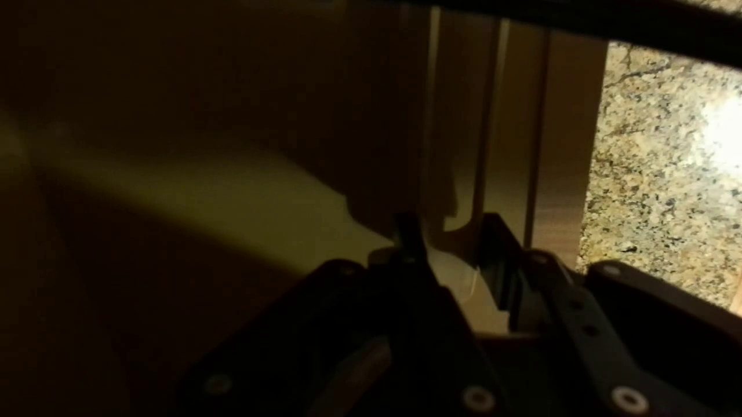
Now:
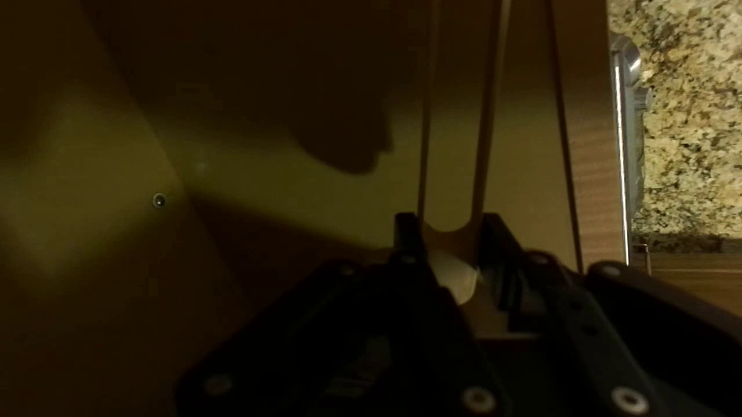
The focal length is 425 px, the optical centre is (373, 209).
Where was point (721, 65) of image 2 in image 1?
[604, 138]
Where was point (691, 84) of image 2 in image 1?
hidden
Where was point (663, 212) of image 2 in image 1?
hidden
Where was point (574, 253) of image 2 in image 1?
hidden
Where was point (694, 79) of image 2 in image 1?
hidden
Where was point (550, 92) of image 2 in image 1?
[534, 104]
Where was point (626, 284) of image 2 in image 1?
on the gripper
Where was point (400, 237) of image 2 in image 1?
on the gripper
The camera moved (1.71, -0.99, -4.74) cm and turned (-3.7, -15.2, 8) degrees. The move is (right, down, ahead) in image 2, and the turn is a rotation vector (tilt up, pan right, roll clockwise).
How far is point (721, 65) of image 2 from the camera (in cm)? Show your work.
Same point in image 1: (604, 138)
Lens distortion: small
Corrected for the turn = (604, 138) rotated by (3.7, 15.2, -8) degrees = (767, 43)
Disparity in x = 767 - 721 = 46 px
Pixels from centre = 767 - 373 = 394 px
Depth = (focal length * move right - pixels from centre * move ahead) / disparity = (425 * 1.71 - 394 * (-4.74)) / 46 = (726.75 - (-1867.56)) / 46 = 2594.31 / 46 = 56.4 cm
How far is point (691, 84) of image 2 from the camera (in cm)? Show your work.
Same point in image 1: hidden, so can't triangulate
Estimated depth ~ 59.1 cm
